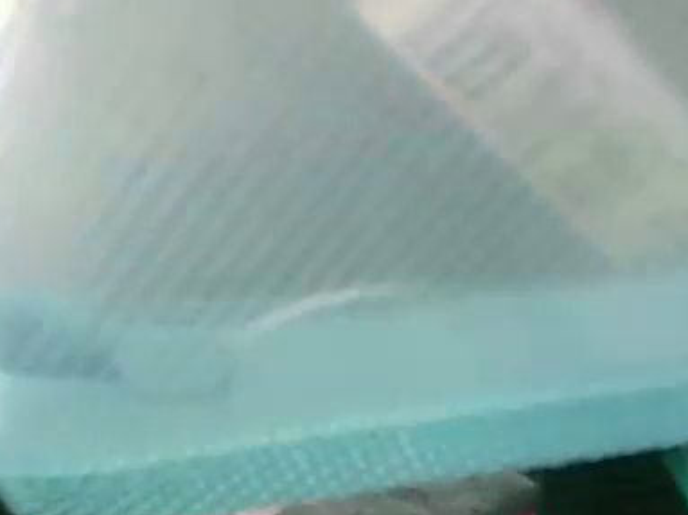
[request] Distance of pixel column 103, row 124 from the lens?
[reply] 9.2 centimeters.
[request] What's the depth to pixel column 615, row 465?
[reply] 10.4 centimeters.
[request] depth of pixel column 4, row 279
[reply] 10.5 centimeters.
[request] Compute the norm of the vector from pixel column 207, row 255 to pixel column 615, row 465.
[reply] 5.8 centimeters.
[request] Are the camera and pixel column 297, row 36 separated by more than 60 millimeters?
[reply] Yep.
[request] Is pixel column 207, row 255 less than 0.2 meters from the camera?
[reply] Yep.
